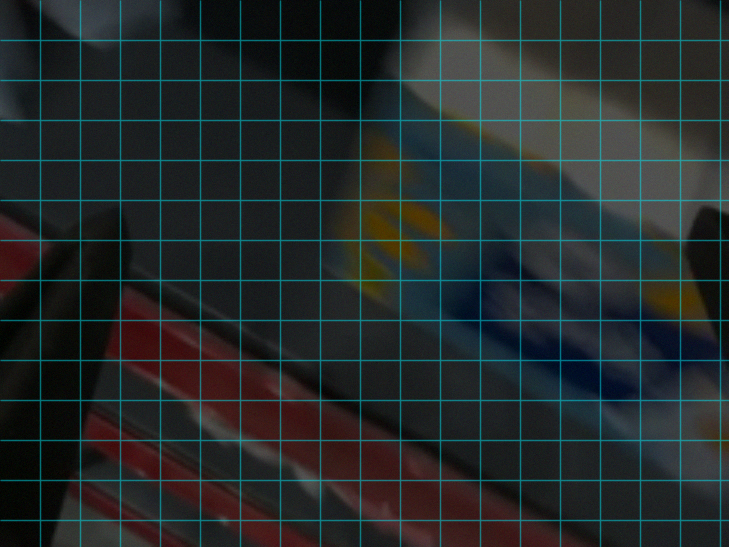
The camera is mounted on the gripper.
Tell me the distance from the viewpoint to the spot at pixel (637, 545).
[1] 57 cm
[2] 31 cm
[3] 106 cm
2

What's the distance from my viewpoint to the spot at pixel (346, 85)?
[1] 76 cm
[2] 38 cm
2

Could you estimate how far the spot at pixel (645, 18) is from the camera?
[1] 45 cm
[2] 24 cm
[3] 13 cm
2

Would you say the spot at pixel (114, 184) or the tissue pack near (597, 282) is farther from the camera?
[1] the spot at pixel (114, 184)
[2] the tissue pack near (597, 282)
1

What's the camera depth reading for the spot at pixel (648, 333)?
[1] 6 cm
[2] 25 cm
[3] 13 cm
2

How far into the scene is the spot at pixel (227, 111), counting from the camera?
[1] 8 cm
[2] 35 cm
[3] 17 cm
2

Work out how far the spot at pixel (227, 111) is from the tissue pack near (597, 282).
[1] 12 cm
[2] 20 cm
2

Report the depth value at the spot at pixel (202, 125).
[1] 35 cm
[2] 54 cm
1

